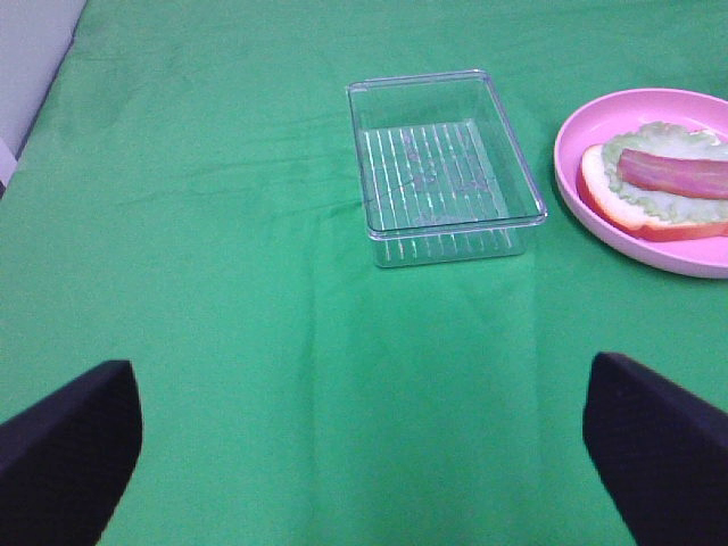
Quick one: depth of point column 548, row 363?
390 mm
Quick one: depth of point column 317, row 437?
362 mm
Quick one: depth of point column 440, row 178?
508 mm
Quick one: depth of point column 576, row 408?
369 mm
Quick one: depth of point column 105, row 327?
419 mm
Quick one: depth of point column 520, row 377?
384 mm
